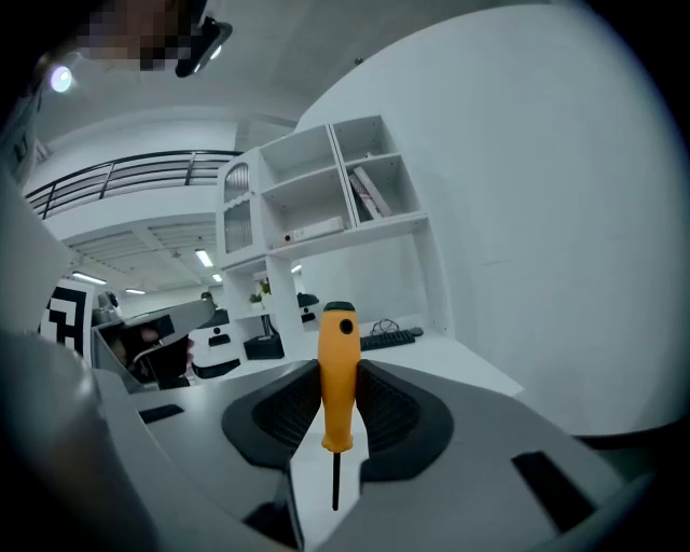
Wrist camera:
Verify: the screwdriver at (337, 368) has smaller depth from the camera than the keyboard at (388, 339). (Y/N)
Y
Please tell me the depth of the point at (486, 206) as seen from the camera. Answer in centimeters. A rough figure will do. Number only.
55
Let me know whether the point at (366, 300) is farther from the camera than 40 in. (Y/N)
Y
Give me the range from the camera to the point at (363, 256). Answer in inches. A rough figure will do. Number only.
47
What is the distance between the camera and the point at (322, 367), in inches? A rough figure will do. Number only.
4
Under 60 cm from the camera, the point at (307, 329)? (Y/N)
N
